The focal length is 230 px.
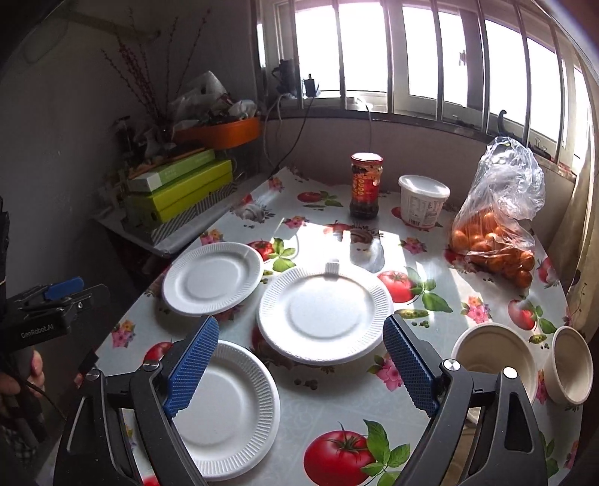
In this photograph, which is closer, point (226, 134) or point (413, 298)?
point (413, 298)

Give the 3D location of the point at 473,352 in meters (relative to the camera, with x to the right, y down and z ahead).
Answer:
(0.203, 0.116, 0.192)

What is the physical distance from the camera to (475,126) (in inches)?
16.76

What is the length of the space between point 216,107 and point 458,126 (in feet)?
2.407

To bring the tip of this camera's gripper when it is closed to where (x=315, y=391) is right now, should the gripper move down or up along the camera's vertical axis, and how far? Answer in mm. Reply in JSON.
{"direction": "down", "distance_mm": 112}

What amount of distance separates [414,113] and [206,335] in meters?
0.707

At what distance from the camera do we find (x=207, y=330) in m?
0.098

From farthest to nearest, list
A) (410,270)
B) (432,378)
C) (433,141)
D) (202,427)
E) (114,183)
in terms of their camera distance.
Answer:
(114,183) > (433,141) > (410,270) > (202,427) > (432,378)

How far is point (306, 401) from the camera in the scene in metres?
0.204

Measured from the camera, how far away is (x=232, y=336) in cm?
27.6

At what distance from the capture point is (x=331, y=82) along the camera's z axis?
564mm

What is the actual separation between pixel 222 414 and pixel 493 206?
519 mm

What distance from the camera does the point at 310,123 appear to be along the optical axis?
62.5 centimetres

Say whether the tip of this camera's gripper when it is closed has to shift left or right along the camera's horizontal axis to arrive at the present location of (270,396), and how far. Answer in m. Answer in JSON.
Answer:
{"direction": "left", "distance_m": 0.031}

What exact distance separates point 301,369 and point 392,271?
21.3 cm

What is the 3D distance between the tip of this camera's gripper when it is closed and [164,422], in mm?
96

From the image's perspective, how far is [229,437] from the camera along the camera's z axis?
6.67 inches

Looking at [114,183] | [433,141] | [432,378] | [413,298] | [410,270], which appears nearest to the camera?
[432,378]

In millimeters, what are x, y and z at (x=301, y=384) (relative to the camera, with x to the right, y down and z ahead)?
(2, 143, 220)

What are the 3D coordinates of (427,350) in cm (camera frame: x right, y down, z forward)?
(5.1, 3.9, 7.5)

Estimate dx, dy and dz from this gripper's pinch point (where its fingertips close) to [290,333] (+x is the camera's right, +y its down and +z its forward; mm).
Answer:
(-12, 60, 136)

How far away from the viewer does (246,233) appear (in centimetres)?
47.1

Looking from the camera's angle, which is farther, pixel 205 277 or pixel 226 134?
pixel 226 134

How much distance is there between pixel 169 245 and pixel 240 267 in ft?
0.728

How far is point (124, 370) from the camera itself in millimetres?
221

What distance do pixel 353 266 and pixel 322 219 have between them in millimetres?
176

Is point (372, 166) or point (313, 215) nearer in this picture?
point (372, 166)
